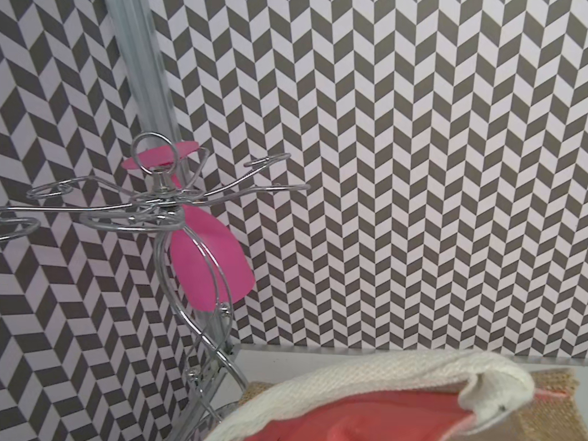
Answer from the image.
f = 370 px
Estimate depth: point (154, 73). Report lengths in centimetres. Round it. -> The depth is 50 centimetres.
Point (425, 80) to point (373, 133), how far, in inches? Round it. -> My estimate is 3 inches.
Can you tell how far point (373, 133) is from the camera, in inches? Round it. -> Looks like 19 inches.
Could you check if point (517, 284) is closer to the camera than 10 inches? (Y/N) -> N
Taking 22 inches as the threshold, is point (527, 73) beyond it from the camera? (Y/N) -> N
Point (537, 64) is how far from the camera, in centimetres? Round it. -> 41 centimetres from the camera.
